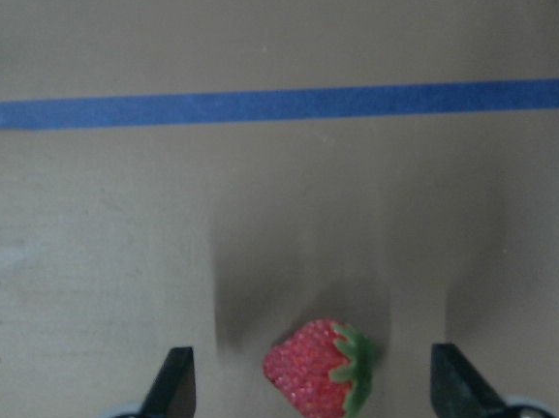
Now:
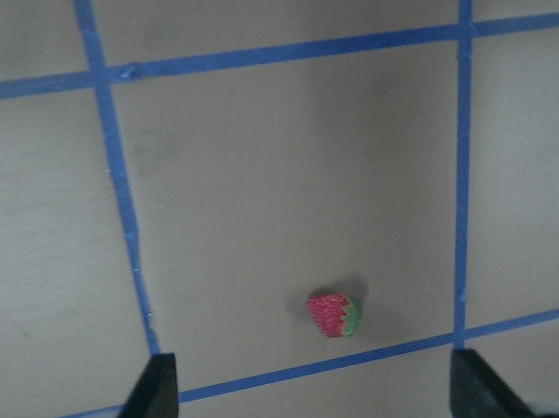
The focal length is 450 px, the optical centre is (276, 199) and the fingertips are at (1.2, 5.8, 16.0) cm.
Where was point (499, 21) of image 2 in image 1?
out of view
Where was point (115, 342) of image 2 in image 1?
out of view
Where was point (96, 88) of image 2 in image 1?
out of view
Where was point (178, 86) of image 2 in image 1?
[36, 150]
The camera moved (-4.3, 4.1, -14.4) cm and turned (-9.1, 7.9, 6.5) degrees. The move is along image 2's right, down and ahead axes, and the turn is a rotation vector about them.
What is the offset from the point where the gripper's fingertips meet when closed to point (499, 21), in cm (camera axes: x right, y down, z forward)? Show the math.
Same point in image 1: out of view, so can't triangulate
Depth by eye ≈ 30.2 cm
Right of the camera = (x - centre x) × depth / focal length = (499 - 276) × 30.2 / 450 = 15.0 cm
Down from the camera = (y - centre y) × depth / focal length = (21 - 199) × 30.2 / 450 = -11.9 cm
From the fingertips = (right, down, depth) - fingertips = (15.0, -11.9, 30.2) - (1.2, 5.8, 16.0) = (13.8, -17.7, 14.2) cm
Between the fingers? no
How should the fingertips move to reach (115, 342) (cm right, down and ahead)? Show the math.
Same point in image 1: out of view, so can't triangulate
Depth by eye ≈ 31.8 cm
Right of the camera = (x - centre x) × depth / focal length = (115 - 276) × 31.8 / 450 = -11.4 cm
Down from the camera = (y - centre y) × depth / focal length = (342 - 199) × 31.8 / 450 = 10.1 cm
From the fingertips = (right, down, depth) - fingertips = (-11.4, 10.1, 31.8) - (1.2, 5.8, 16.0) = (-12.6, 4.3, 15.8) cm
Between the fingers? no
